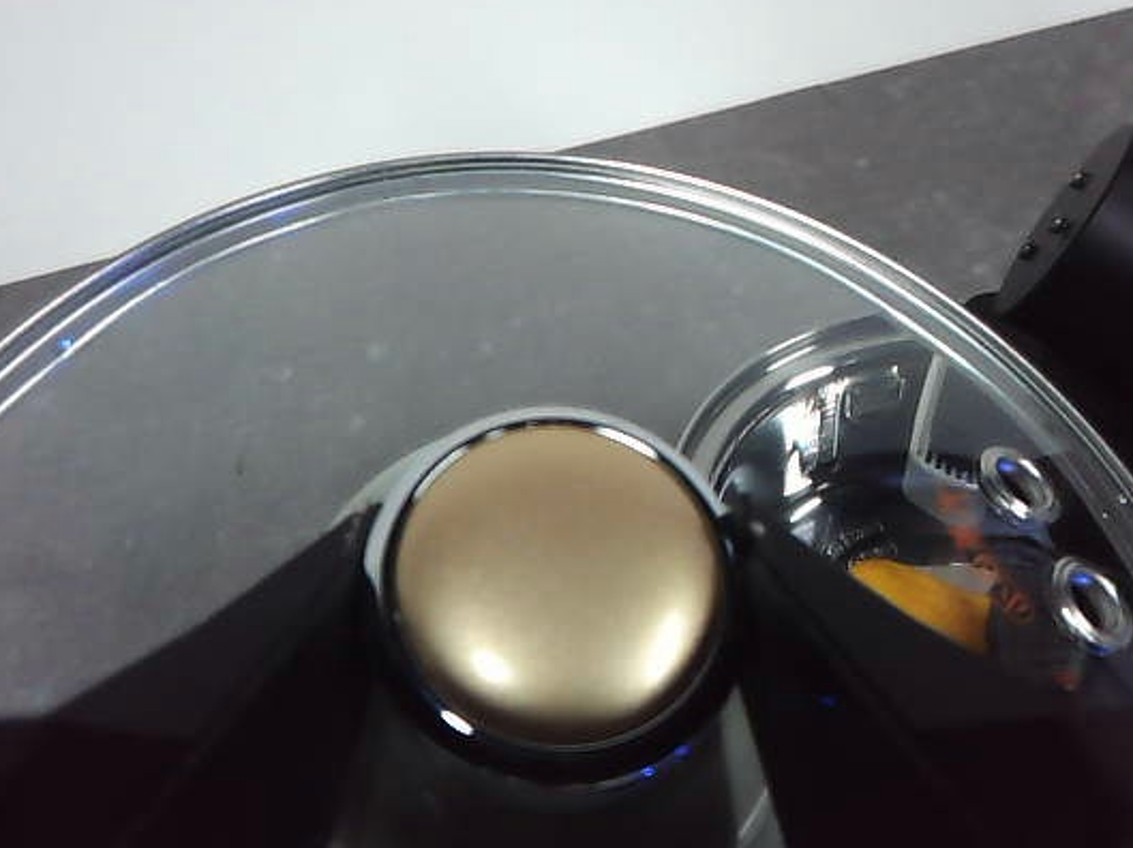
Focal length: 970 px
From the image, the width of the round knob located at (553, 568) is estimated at 4 cm.
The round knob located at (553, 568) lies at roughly 10 cm from the camera.
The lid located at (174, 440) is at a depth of 17 cm.
